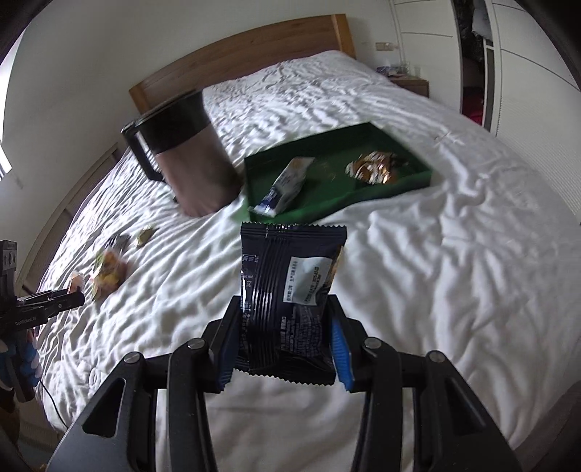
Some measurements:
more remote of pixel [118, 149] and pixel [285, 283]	pixel [118, 149]
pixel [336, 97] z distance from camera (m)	0.67
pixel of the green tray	[325, 211]
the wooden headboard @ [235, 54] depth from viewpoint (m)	1.21
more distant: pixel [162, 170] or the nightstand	nightstand
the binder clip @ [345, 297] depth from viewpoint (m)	Binder clip not found.
